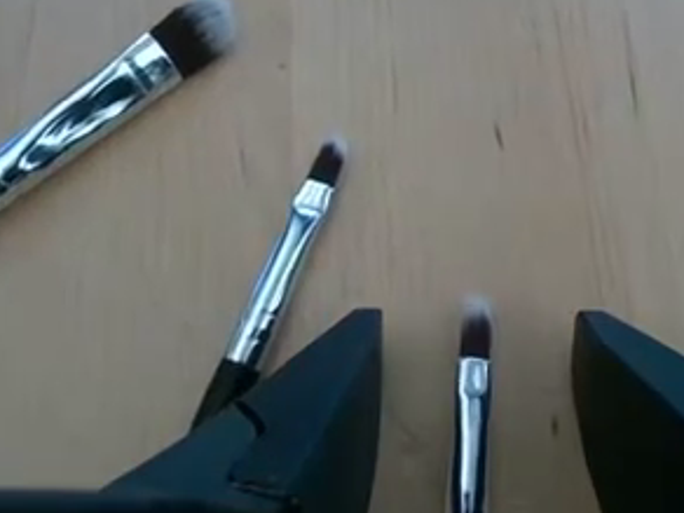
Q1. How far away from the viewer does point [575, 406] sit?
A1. 101 mm

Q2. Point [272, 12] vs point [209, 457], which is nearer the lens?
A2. point [209, 457]

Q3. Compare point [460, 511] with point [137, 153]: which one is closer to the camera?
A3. point [460, 511]

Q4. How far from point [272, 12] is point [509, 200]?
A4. 50 mm

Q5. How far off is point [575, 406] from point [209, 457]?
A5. 55 mm

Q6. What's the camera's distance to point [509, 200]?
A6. 109 mm

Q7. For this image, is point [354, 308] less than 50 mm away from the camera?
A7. no

